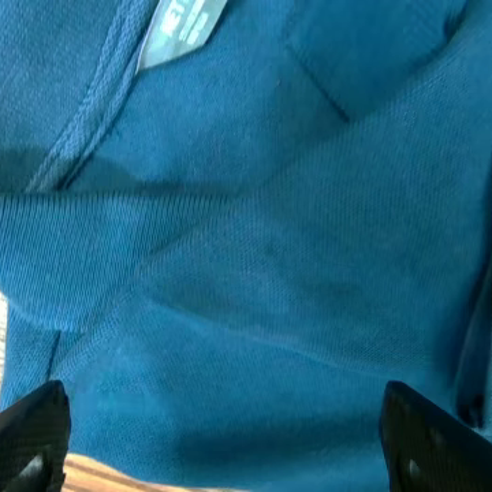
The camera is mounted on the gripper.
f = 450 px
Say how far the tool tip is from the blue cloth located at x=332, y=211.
Around 5.8 centimeters.
